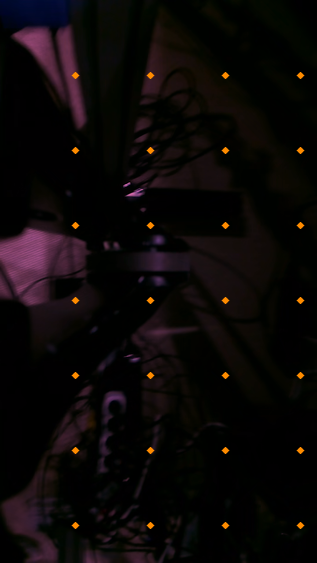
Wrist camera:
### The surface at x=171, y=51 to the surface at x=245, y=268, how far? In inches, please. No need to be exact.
~19 inches

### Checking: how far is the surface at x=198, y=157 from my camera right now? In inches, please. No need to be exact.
~20 inches

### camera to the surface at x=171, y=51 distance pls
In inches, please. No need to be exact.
~19 inches

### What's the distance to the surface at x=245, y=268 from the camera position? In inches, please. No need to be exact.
~20 inches

